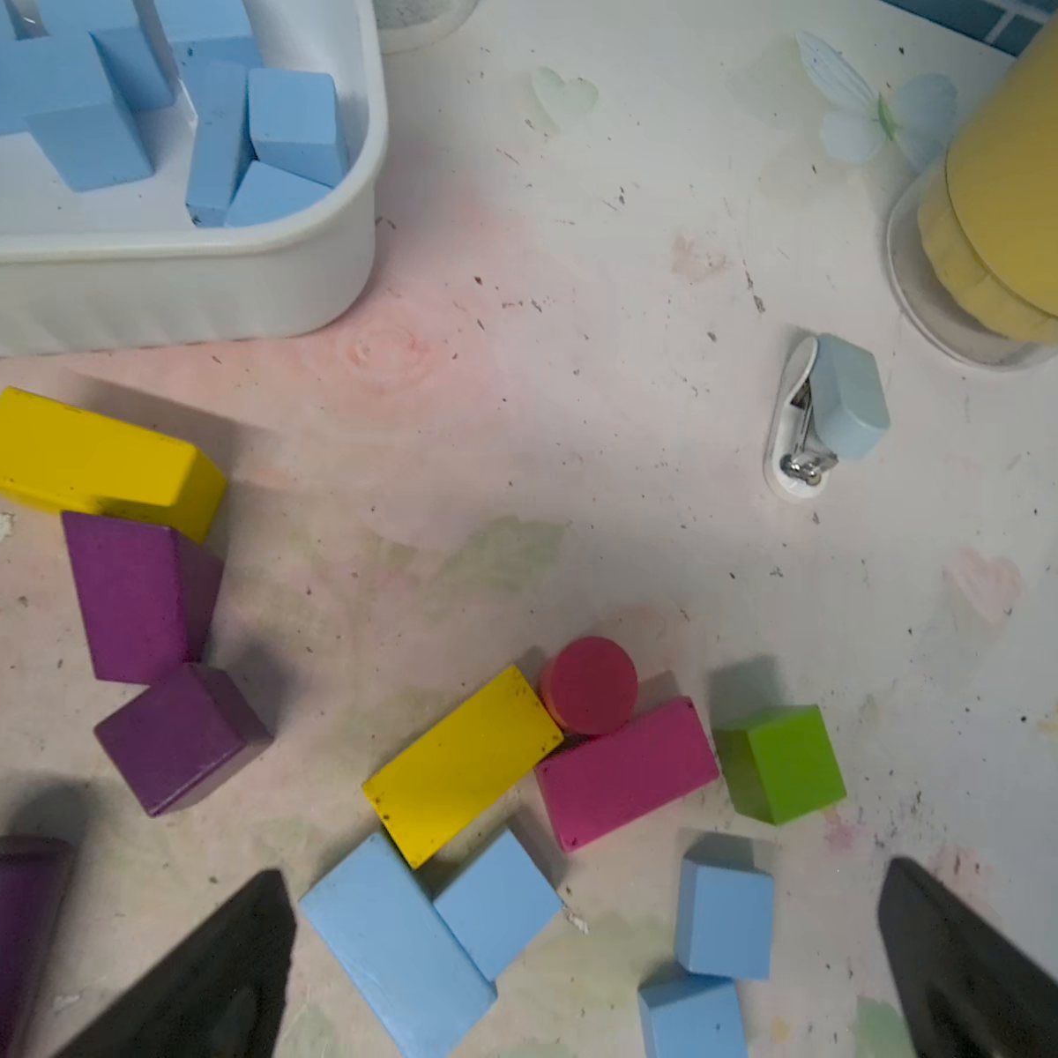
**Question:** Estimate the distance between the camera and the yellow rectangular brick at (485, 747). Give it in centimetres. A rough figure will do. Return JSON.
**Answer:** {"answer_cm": 20}

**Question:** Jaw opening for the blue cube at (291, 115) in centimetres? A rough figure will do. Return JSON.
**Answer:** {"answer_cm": 3}

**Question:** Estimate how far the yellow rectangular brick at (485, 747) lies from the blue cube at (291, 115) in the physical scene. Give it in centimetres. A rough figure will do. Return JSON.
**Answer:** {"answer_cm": 23}

